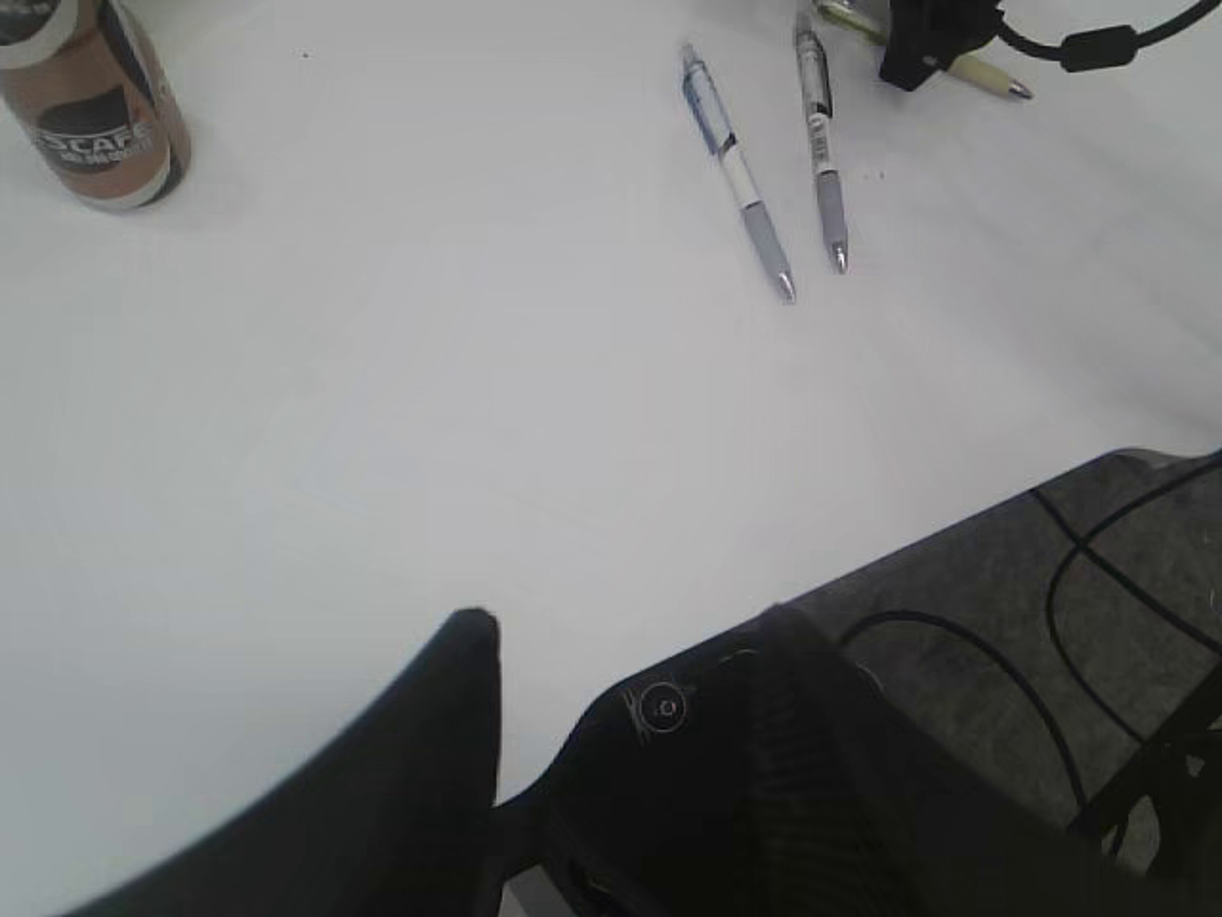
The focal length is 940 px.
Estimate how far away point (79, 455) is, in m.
0.387
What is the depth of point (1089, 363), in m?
0.505
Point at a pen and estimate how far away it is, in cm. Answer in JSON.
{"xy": [697, 85], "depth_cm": 48.6}
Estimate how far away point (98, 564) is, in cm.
38.0
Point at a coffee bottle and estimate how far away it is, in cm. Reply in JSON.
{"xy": [83, 81], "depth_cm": 33.2}
